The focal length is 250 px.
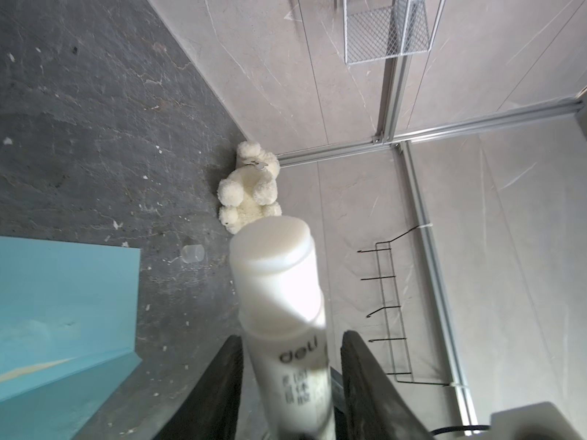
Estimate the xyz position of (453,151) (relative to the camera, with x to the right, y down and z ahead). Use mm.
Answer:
(503, -202, 766)

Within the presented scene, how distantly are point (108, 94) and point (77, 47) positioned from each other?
1.84 inches

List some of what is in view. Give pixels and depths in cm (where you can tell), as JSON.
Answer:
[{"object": "white glue stick", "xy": [280, 281], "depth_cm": 6.1}, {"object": "small clear cap", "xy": [192, 254]}]

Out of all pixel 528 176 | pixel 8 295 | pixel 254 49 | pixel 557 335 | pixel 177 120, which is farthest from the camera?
pixel 528 176

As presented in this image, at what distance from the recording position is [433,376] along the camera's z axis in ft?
2.112

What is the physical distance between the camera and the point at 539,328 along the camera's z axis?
613 mm

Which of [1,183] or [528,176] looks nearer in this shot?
[1,183]

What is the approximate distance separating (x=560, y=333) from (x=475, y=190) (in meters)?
0.370

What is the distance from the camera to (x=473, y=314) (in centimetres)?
65.4

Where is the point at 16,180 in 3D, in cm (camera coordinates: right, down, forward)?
(-22.7, -3.0, 19.8)

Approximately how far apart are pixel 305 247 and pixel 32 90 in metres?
0.302

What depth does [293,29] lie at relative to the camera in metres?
0.455

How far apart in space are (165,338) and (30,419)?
0.145 meters

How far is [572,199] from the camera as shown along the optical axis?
0.656m

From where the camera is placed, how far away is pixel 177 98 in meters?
0.411

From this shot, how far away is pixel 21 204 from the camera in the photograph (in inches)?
7.89

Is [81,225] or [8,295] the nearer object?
[8,295]

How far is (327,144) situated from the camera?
83.0cm
